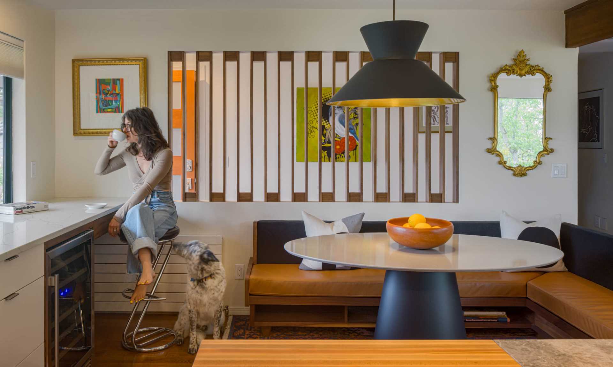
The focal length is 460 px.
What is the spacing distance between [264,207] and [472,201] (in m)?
1.67

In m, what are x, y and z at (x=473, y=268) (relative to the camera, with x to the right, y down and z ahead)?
(0.62, 0.32, 1.70)

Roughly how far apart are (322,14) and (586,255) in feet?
8.52

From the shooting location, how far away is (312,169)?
191 inches

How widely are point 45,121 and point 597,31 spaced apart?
4.17 meters

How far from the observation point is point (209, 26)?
11.9 ft

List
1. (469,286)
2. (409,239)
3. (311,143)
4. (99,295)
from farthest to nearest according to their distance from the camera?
(311,143)
(99,295)
(469,286)
(409,239)

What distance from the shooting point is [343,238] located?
8.11ft

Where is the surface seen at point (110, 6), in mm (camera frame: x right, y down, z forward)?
(-1499, -1360, 3533)

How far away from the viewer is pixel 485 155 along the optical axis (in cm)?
371

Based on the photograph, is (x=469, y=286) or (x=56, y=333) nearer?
(x=56, y=333)

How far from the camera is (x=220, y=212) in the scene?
3.67 meters

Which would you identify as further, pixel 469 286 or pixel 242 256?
pixel 242 256

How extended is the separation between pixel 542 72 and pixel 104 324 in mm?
3892

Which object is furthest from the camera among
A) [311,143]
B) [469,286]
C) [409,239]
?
[311,143]

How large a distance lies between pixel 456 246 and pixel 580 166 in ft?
13.4

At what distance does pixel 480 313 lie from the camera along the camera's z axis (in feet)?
10.5

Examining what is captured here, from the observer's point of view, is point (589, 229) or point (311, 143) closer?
point (589, 229)

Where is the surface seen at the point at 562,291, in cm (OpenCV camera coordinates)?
(156, 66, 281)

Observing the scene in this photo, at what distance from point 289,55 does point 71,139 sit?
1.86m

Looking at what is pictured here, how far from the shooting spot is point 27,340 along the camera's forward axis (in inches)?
77.5

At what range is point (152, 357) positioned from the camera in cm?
286

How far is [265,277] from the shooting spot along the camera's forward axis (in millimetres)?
3143
